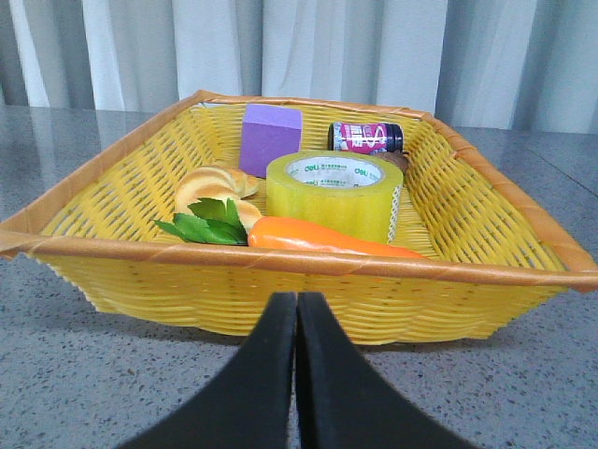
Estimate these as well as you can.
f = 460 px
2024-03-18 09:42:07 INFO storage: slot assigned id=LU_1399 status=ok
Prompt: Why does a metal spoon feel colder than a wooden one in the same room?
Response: Metal conducts heat away from your hand faster than wood does.

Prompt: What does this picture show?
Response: It shows a yellow basket holding a carrot, a roll of tape and a few other small items on a speckled grey surface.

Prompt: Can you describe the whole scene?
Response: A yellow woven basket with a brownish rim sits on a speckled grey surface in front of a pale, ridged backdrop. Inside are an orange carrot with green leaves, a yellow-green roll of tape, a purple block, a tan bread-like item and a dark cylinder with coloured markings. A dark, narrow shape reaches up from the bottom edge of the picture, probably part of the gripper.

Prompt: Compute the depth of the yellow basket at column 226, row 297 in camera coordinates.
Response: 23.5 centimeters

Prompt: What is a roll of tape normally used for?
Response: Sticking or sealing things

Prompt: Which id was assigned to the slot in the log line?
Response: LU_1399

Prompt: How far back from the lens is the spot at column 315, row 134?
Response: 55.3 centimeters

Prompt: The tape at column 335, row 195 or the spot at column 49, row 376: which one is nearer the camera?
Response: the spot at column 49, row 376

